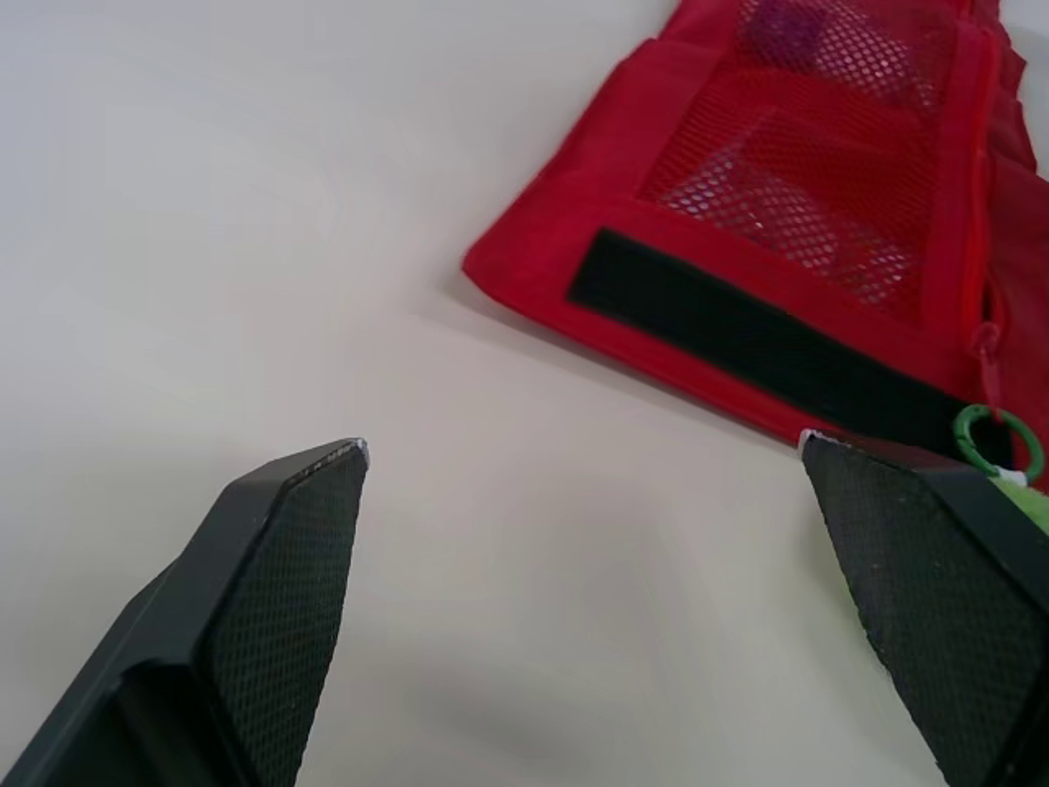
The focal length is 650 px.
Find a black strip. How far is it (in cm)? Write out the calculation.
Pixel: (738, 336)
Opposite edges: (581, 259), (951, 433)
Size in the image = √((951 − 581)² + (433 − 259)²) = 409 px
Actual size ≈ 10.4 cm
Distance = focal length × actual size / size in the image = 650 × 10.4 / 409 = 16.5 cm
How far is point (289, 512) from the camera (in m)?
0.071
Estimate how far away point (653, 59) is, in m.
0.245
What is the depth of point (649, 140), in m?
0.211
